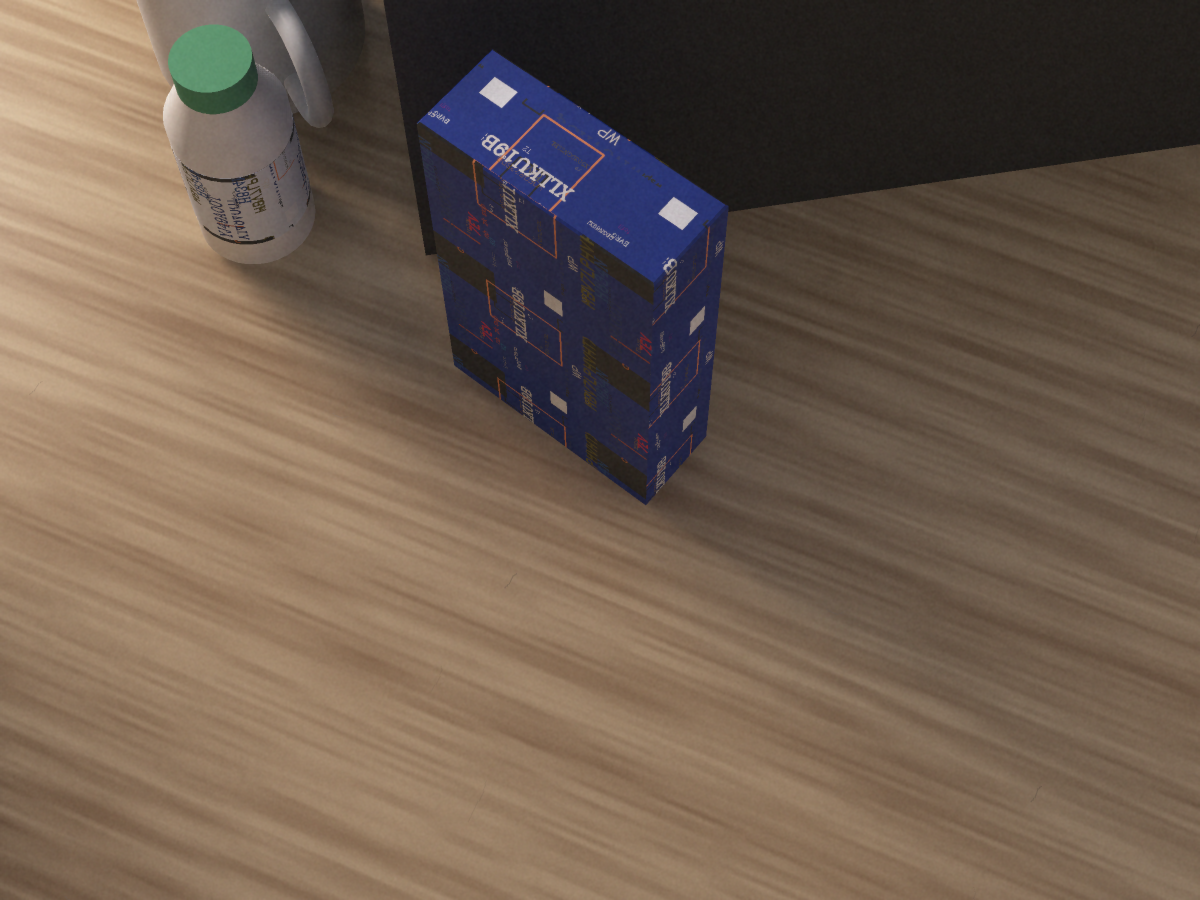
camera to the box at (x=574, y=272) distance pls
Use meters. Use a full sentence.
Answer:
In camera coordinates, the box at (x=574, y=272) has a depth of 0.613 meters.
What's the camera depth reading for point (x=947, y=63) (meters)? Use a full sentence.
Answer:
The z-distance from the camera to point (x=947, y=63) is 0.716 meters.
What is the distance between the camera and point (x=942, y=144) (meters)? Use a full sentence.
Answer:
Measured from the camera, point (x=942, y=144) is 0.765 meters away.
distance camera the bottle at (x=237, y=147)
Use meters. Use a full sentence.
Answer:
Along the camera's viewing axis, the bottle at (x=237, y=147) is 0.708 meters out.
